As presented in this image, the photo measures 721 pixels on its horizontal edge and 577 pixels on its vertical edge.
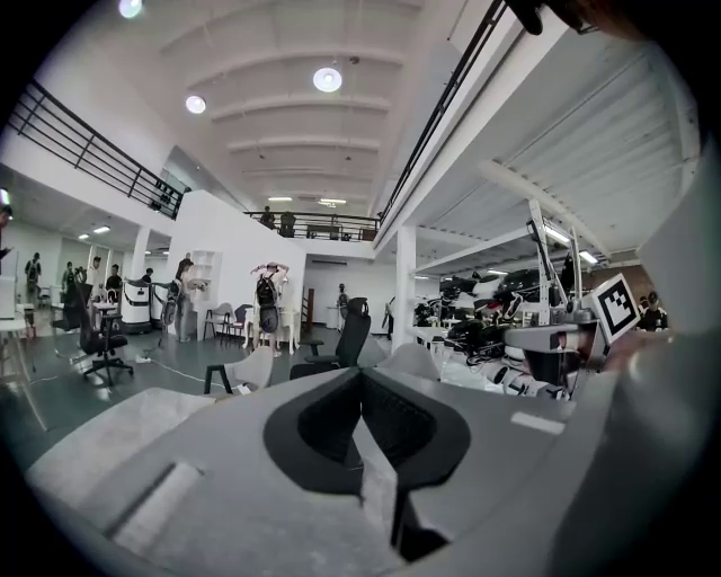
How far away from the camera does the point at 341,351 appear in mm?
1534

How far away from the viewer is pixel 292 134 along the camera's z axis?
4241 mm

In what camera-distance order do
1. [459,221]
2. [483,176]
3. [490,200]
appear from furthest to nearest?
[459,221] → [490,200] → [483,176]

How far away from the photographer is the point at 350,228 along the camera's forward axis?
5.509m

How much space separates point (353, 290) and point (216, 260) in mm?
3911

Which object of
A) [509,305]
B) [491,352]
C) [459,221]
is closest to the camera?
[509,305]

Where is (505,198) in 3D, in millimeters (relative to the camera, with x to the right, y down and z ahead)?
(2156, -1278, 1892)

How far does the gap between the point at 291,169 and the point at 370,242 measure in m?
4.584

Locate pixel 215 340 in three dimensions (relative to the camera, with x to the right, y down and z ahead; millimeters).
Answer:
(-3002, 1168, 2853)

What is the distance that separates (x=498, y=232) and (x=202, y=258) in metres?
6.646

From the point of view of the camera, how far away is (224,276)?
10.559 ft

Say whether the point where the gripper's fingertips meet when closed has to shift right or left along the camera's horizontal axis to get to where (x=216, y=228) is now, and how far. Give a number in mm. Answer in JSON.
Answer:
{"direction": "left", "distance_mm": 3371}

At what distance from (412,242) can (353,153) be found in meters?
4.753

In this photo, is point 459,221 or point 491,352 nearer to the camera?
point 491,352

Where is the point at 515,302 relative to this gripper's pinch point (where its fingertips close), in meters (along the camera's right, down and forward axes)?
(0.905, 0.048, 0.677)

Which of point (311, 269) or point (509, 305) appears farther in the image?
point (311, 269)

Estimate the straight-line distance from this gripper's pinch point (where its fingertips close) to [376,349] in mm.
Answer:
4092

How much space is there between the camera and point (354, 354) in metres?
1.315

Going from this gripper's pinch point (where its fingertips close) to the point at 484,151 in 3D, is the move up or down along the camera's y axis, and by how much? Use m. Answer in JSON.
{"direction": "up", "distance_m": 1.197}

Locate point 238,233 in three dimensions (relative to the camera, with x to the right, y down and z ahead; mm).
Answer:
(-2763, -1179, 3335)

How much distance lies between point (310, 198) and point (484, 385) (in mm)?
8932

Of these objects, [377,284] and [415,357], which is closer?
[415,357]

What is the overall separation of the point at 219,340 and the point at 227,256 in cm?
186.1

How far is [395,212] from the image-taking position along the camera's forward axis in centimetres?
291.6

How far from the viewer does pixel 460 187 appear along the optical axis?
6.232 feet

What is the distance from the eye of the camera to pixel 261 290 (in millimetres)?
2491

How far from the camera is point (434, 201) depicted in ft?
6.278
